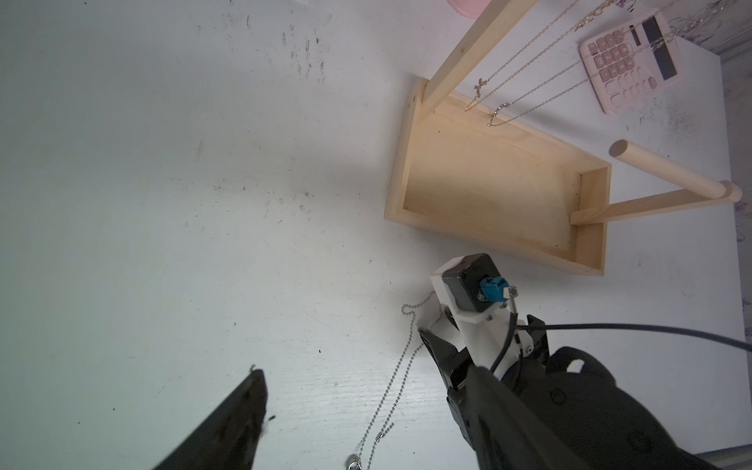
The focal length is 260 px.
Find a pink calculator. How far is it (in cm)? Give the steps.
Position in the image: (635, 71)
Edges: (617, 27), (649, 97)
Span in the image = sqrt((649 - 617)^2 + (97 - 27)^2) = 77 px
True span: about 11.8 cm
Distance = focal length * true span / span in the image = 260 * 11.8 / 77 = 39.8 cm
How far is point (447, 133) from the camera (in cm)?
33.6
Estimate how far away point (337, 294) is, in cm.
28.2
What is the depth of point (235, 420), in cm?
7.3
